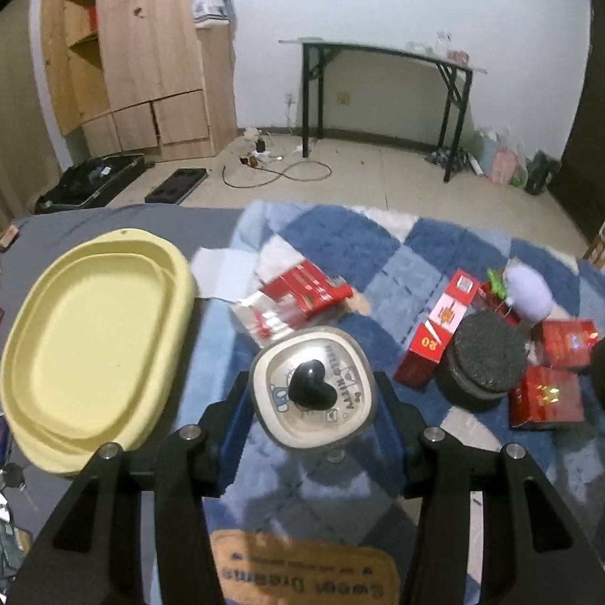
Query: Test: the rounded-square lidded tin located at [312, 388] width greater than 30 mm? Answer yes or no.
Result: yes
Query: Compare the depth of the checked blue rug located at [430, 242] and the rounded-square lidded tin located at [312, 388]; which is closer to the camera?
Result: the rounded-square lidded tin
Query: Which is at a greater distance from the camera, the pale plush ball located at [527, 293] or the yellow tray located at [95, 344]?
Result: the yellow tray
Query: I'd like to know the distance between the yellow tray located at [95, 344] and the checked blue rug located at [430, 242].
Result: 40 cm
